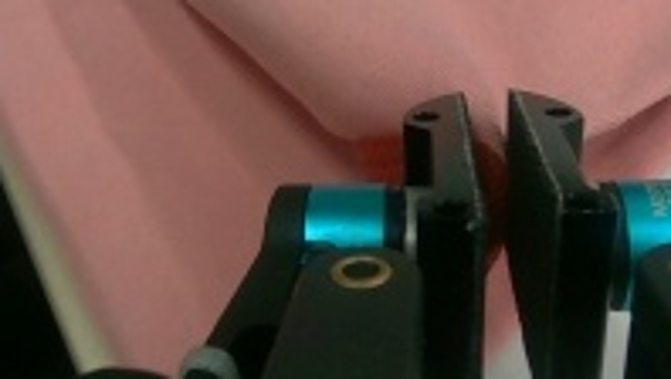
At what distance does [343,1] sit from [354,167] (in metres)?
0.033

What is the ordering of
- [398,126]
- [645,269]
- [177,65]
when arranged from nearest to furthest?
1. [645,269]
2. [398,126]
3. [177,65]

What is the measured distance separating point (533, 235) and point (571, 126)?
18 millimetres

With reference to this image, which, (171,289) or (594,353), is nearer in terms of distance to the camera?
(594,353)

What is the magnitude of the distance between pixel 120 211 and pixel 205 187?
17 mm

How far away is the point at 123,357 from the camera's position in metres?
0.136

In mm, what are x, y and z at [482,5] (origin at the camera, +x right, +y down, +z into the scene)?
(35, -44, 169)

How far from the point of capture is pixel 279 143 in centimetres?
16.2

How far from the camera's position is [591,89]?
0.513 ft

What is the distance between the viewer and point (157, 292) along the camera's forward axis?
14.2cm

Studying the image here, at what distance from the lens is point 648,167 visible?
152mm

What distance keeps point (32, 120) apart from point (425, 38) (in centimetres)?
9.0

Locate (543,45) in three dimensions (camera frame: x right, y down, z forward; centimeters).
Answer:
(4.8, -3.3, 16.3)

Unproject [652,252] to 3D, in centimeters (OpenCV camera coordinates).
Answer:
(3.2, 0.6, 7.2)

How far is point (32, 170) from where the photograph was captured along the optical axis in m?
0.162

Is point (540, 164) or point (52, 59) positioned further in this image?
point (52, 59)

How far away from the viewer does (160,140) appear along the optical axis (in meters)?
0.165

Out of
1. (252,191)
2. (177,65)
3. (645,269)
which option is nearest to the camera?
(645,269)

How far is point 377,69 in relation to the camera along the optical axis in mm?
131

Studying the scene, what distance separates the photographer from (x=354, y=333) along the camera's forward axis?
0.213 ft

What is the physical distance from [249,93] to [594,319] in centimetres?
10.8

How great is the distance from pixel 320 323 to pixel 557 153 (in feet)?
0.129

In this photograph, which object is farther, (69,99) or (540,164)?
(69,99)
